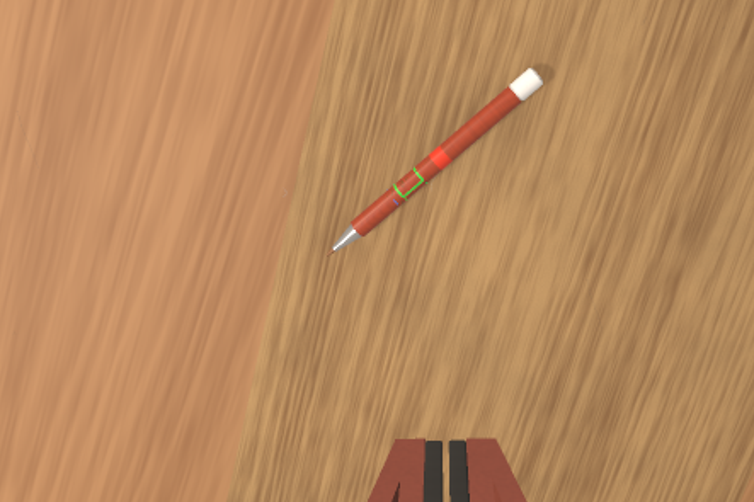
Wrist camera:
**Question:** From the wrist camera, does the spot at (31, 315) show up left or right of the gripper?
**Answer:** left

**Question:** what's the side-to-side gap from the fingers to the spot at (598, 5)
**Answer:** right: 7.7cm

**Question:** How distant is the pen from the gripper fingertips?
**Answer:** 23.1cm

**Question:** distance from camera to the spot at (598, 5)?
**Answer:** 30.9cm

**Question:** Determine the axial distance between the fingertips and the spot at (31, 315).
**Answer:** 24.1cm

